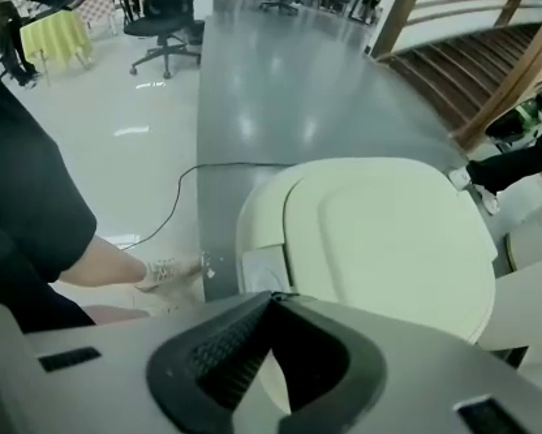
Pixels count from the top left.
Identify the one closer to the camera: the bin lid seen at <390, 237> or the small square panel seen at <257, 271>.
the small square panel
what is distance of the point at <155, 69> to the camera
~59.9 inches
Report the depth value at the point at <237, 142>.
~29.0 inches
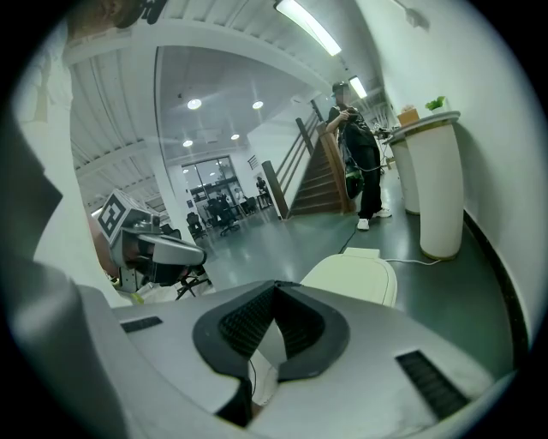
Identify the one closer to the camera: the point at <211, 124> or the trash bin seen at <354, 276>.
the trash bin seen at <354, 276>
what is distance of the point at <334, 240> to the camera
~49.1 inches
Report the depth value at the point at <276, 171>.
~119.2 inches
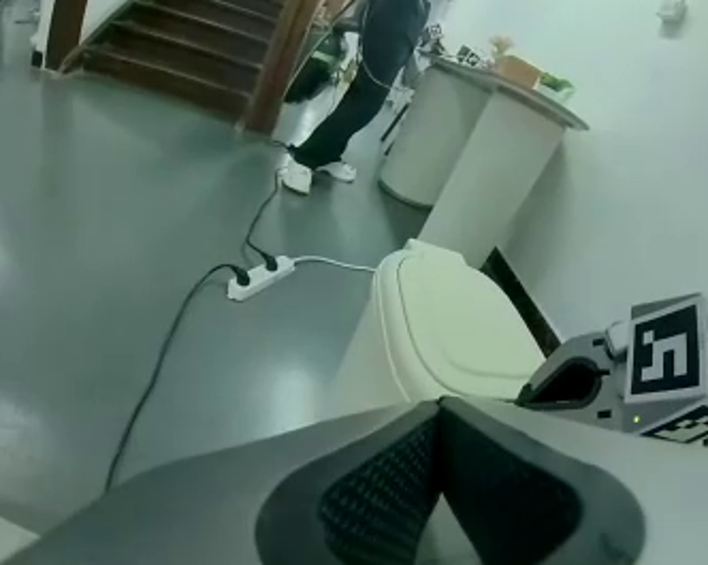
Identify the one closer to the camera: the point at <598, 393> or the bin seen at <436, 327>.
the point at <598, 393>
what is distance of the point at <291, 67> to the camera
~61.8 inches
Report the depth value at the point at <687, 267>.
~23.3 inches
